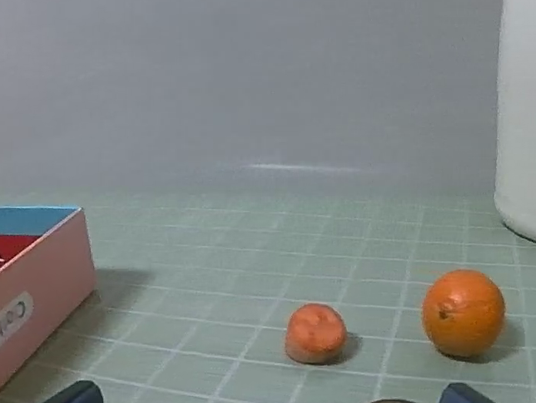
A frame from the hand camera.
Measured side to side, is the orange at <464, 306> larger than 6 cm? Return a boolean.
false
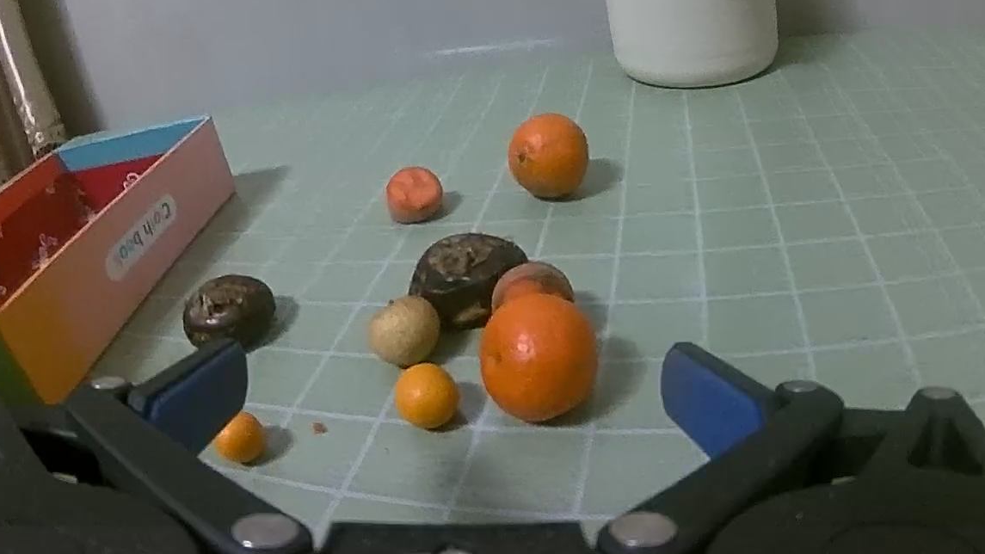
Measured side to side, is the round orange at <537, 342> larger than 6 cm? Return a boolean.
false
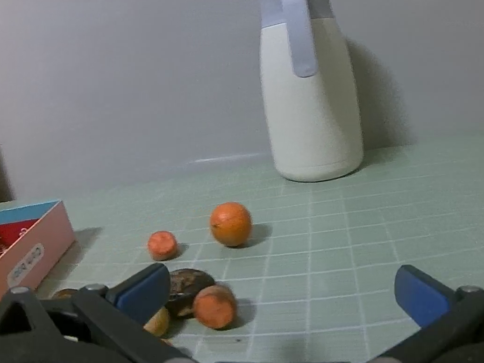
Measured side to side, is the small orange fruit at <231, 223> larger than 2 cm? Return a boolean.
true
